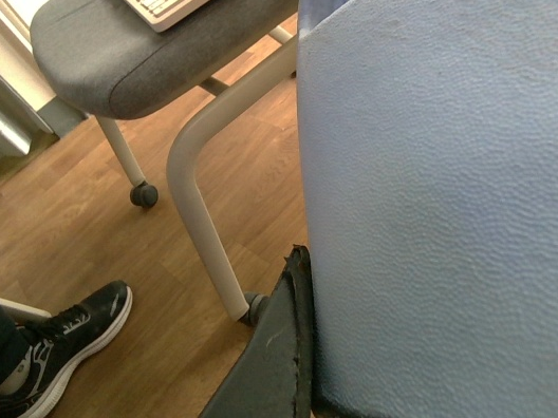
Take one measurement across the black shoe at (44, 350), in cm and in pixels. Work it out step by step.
Physical size ≈ 10.7 cm
Edges: (21, 330), (71, 373)
Size in the image = √((71 - 21)² + (373 - 330)²) = 66 px
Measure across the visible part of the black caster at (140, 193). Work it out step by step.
Physical size ≈ 5.5 cm
Edges: (132, 189), (155, 201)
Size in the image = √((155 - 132)² + (201 - 189)²) = 26 px
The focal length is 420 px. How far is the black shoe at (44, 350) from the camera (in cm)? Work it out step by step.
Distance from the camera = focal length · physical size / size in the image = 420 · 10.7 / 66 = 68.1 cm
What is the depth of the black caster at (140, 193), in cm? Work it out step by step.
Distance from the camera = focal length · physical size / size in the image = 420 · 5.5 / 26 = 88.8 cm
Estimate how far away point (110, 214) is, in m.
1.000
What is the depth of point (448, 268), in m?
0.062
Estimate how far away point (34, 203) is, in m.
1.168
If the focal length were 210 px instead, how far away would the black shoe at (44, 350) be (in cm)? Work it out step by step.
Distance from the camera = focal length · physical size / size in the image = 210 · 10.7 / 66 = 34.0 cm
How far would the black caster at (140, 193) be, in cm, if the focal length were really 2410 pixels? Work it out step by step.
Distance from the camera = focal length · physical size / size in the image = 2410 · 5.5 / 26 = 509.8 cm
